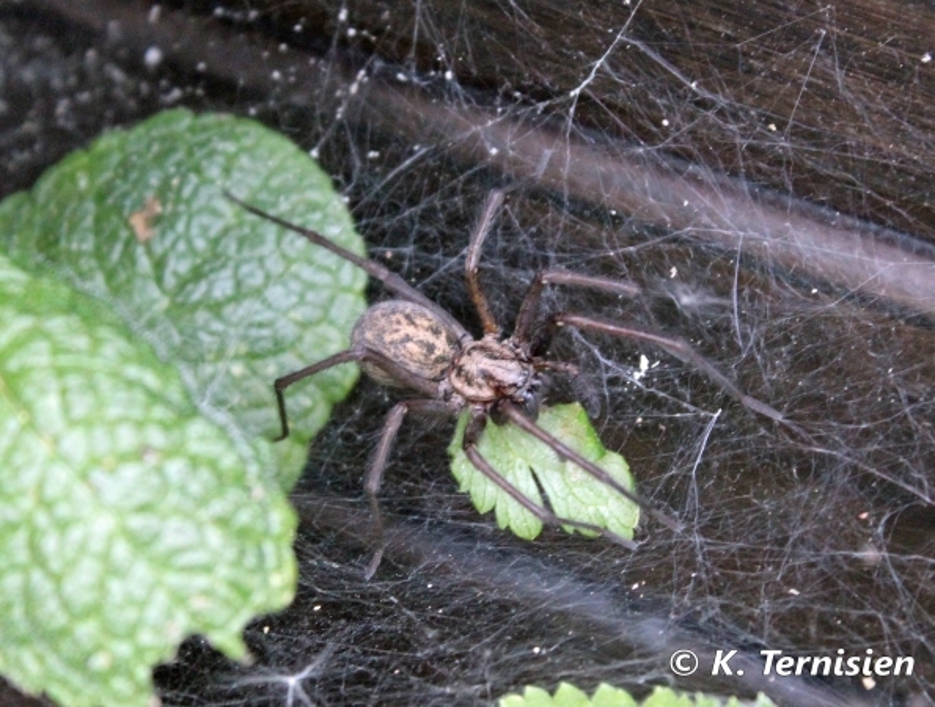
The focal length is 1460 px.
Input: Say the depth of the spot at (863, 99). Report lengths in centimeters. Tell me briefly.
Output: Looks like 11.4cm.
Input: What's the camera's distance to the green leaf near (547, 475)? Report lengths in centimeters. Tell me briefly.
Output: Somewhere near 12.3cm.
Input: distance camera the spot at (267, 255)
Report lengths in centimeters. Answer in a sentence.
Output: Its depth is about 13.3cm.
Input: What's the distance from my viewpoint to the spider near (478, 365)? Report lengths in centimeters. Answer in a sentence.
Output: Its depth is about 13.1cm.
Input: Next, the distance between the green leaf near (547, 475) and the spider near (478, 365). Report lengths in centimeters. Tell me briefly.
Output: Best guess: 1.4cm.
